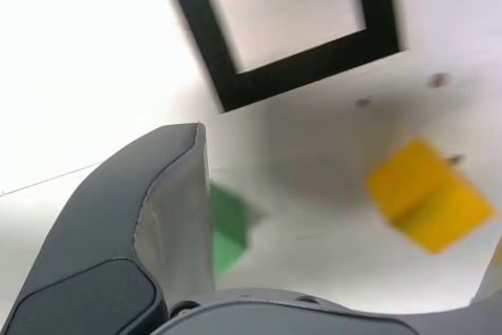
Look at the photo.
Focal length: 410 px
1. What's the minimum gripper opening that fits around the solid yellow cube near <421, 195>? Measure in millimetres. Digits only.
55
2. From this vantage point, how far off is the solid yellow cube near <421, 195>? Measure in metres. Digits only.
0.211
